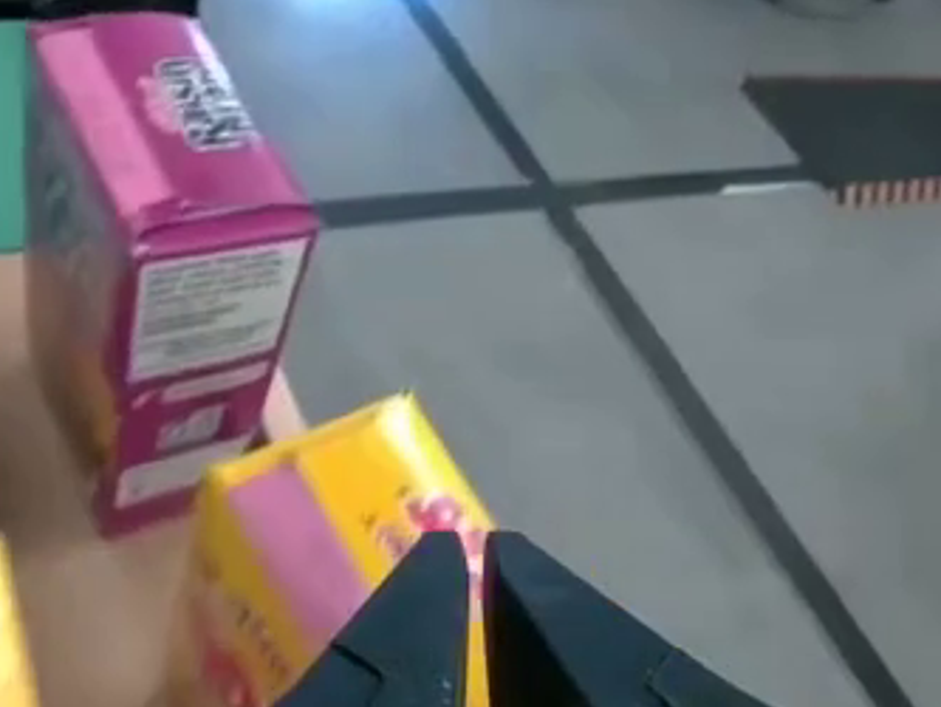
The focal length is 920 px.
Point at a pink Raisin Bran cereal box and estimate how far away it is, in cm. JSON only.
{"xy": [168, 207], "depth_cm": 18.1}
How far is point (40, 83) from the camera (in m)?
0.202
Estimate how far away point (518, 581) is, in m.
0.090
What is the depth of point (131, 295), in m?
0.186
